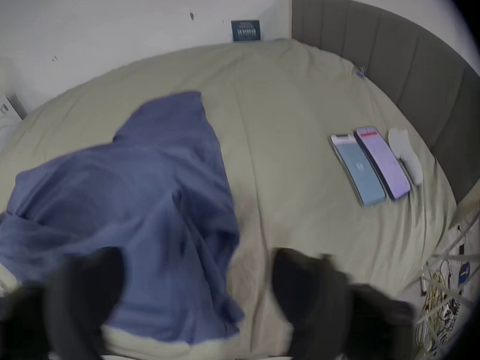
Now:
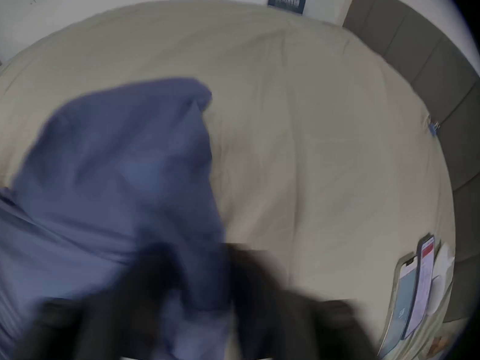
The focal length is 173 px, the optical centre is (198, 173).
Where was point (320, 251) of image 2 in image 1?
[261, 125]
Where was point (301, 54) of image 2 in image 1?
[249, 66]
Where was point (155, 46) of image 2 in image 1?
[176, 82]
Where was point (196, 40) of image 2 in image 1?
[194, 76]
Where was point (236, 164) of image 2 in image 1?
[219, 109]
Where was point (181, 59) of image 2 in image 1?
[190, 85]
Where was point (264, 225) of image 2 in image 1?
[233, 121]
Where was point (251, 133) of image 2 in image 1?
[223, 101]
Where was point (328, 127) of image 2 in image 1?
[260, 91]
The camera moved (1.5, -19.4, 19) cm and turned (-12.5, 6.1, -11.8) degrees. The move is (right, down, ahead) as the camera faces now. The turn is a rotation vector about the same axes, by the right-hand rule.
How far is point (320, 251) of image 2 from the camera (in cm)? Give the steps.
In image 1: (261, 125)
Lens distortion: too large to triangulate
Depth ≈ 10.4 cm
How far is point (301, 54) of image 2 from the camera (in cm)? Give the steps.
In image 1: (249, 66)
Lens distortion: too large to triangulate
Depth ≈ 21.2 cm
